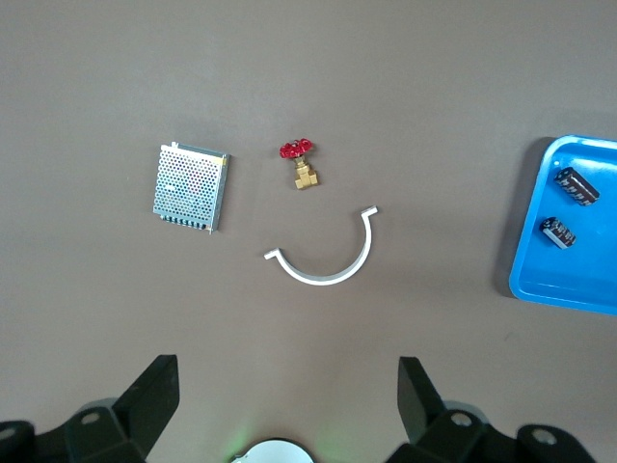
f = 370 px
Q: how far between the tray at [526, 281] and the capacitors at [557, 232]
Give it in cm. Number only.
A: 9.5
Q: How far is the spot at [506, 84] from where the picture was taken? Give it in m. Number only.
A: 0.564
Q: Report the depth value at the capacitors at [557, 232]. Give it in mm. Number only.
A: 577
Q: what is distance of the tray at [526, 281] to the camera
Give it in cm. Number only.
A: 62.2
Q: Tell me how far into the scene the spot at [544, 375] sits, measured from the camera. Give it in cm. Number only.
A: 65.9
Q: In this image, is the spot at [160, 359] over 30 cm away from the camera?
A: No.
